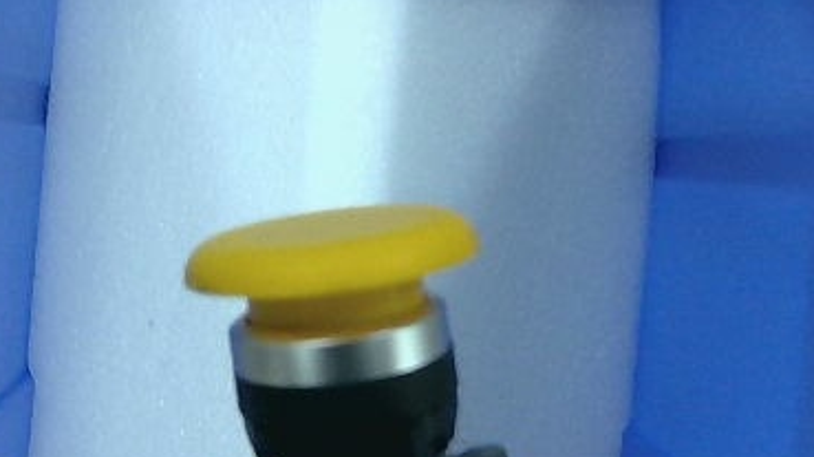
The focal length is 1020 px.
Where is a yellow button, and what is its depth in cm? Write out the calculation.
Pixel: (327, 270)
Edges: (196, 290), (472, 255)
Apparent size = √((472 - 196)² + (290 - 255)²) = 278 px
Physical size ≈ 4.0 cm
Depth = focal length × physical size / apparent size = 1020 × 4.0 / 278 = 14.7 cm
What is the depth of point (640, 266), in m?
0.292
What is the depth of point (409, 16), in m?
0.292
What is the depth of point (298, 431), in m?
0.136
